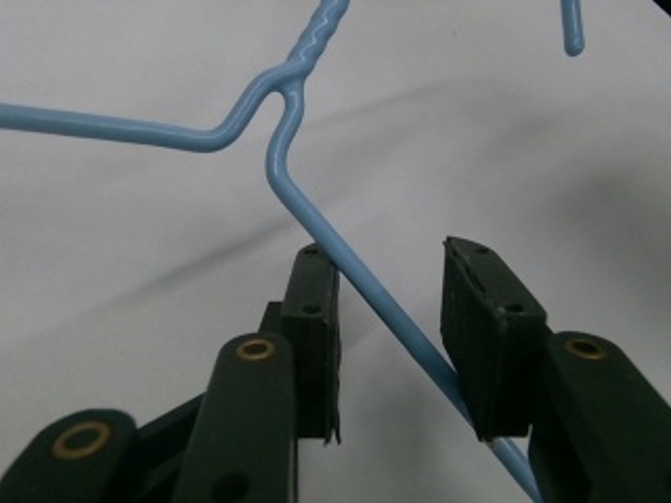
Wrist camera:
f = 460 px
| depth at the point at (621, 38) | 261 millimetres |
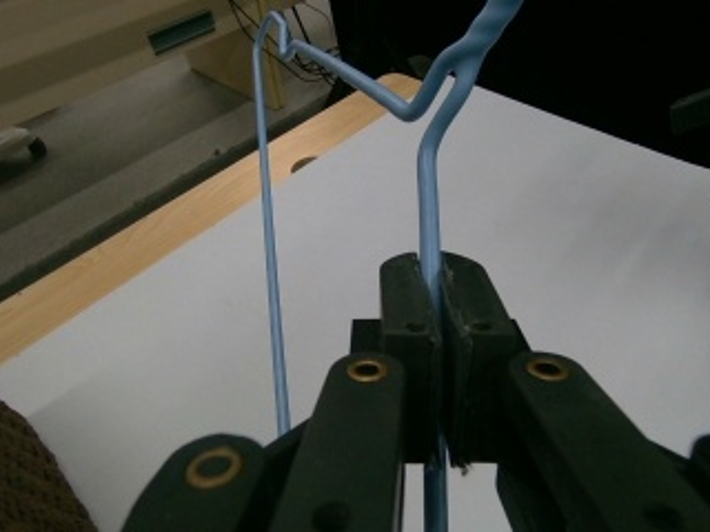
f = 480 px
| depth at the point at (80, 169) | 1651 millimetres |
